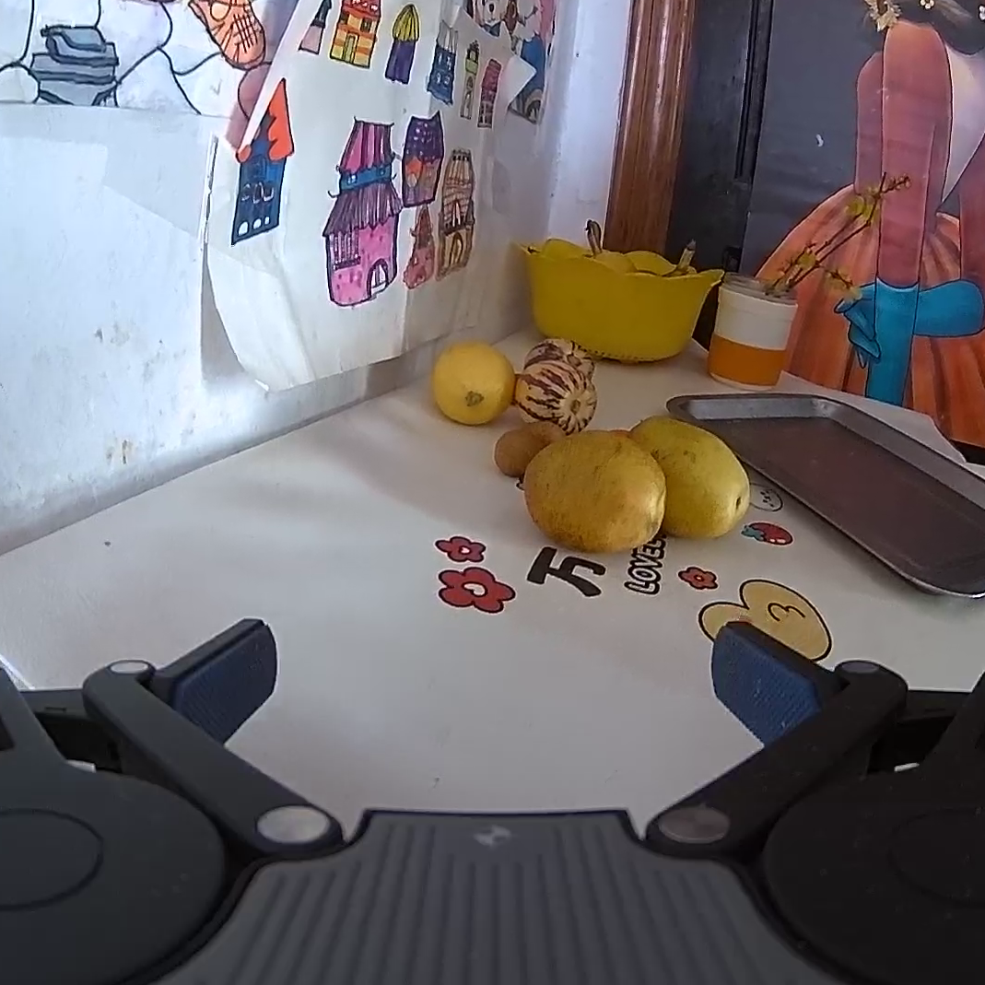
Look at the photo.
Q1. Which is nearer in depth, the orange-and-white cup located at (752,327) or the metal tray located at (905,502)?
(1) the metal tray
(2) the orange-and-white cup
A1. (1) the metal tray

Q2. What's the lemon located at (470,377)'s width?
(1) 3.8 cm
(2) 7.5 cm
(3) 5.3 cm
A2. (3) 5.3 cm

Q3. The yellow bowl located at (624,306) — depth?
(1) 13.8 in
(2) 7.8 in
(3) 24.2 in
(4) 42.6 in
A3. (3) 24.2 in

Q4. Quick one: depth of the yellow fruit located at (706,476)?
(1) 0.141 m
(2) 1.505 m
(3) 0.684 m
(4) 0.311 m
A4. (4) 0.311 m

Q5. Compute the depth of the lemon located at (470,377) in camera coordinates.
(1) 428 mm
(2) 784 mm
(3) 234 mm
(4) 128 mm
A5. (1) 428 mm

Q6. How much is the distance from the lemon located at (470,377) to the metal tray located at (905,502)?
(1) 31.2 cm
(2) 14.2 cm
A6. (1) 31.2 cm

